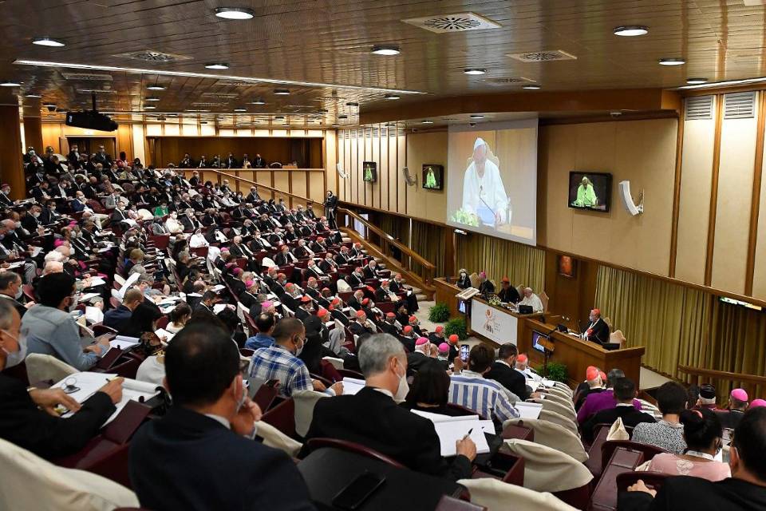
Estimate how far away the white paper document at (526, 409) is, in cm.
451.8
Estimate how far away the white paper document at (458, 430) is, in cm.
275.4
